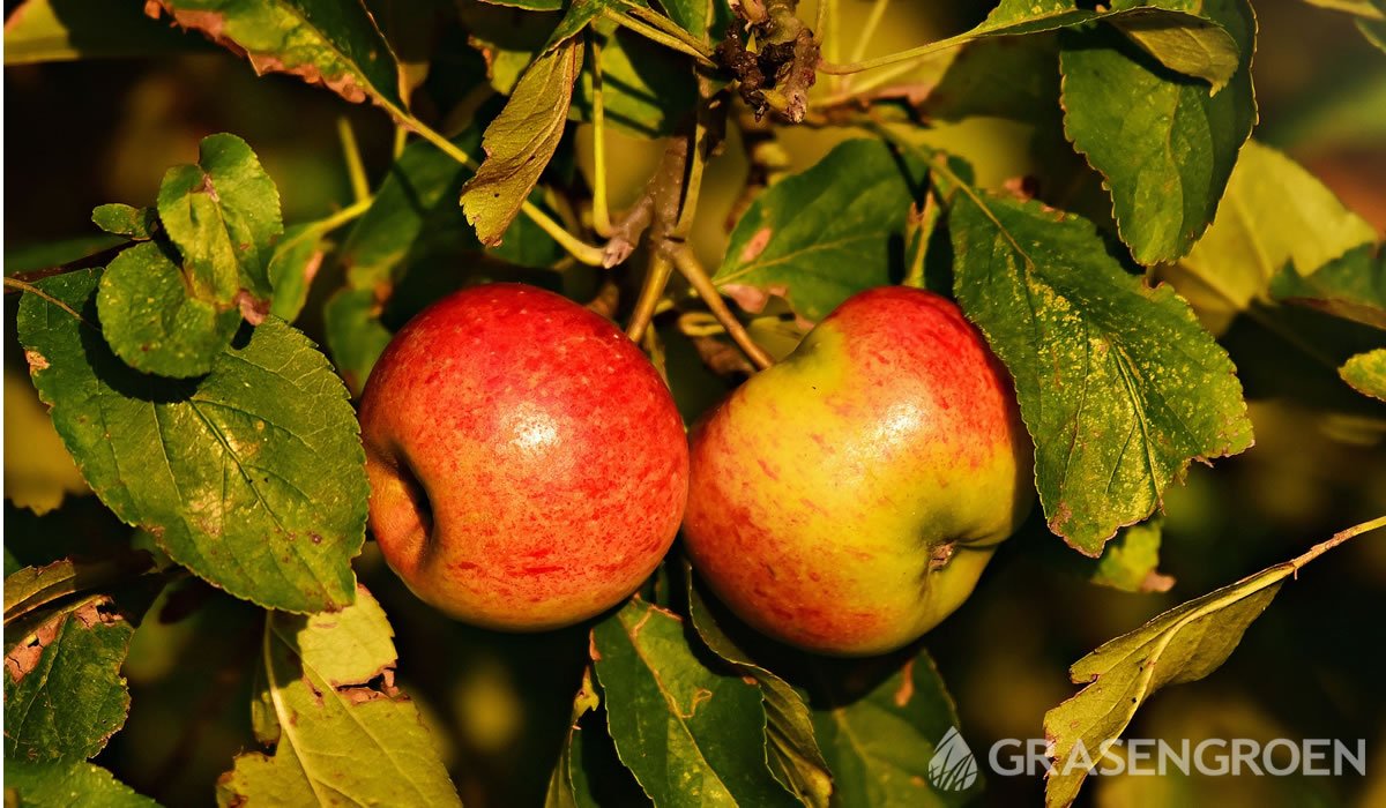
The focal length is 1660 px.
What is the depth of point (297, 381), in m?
0.320
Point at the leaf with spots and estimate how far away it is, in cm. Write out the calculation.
Location: (1093, 364)
Opposite edges: (965, 188), (1167, 483)
Size in pixels = √((1167 − 965)² + (483 − 188)²) = 358 px
True size ≈ 7.1 cm
Distance from the camera = focal length × true size / size in pixels = 1660 × 7.1 / 358 = 32.9 cm
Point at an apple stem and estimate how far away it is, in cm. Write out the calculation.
Location: (718, 305)
Opposite edges: (673, 247), (765, 367)
Size in pixels = √((765 − 673)² + (367 − 247)²) = 151 px
True size ≈ 3.2 cm
Distance from the camera = focal length × true size / size in pixels = 1660 × 3.2 / 151 = 35.2 cm
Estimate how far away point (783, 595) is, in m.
0.340
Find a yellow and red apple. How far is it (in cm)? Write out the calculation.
Location: (861, 478)
Opposite edges: (747, 622), (975, 329)
Size in pixels = √((975 − 747)² + (622 − 329)²) = 371 px
True size ≈ 7.5 cm
Distance from the camera = focal length × true size / size in pixels = 1660 × 7.5 / 371 = 33.6 cm
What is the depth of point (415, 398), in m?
0.325
